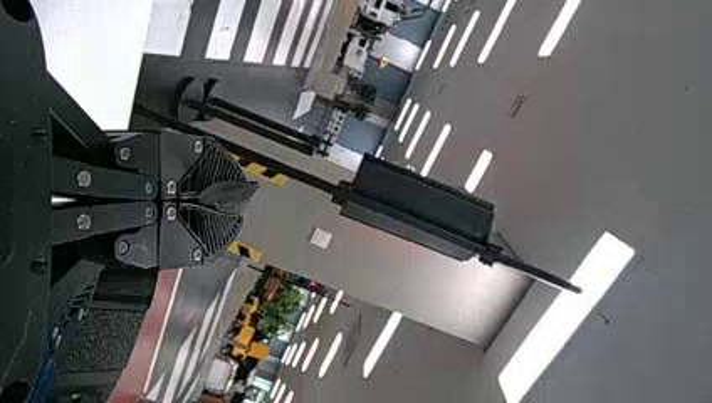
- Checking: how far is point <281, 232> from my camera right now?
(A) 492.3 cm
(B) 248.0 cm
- B
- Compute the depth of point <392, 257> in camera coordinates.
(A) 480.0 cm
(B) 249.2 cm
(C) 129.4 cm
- B
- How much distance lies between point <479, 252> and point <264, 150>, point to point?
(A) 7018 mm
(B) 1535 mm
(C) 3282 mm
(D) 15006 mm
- B
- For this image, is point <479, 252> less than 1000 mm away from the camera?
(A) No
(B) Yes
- A
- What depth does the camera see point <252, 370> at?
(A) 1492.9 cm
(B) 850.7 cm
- B
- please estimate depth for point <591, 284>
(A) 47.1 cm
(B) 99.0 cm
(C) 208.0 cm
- C
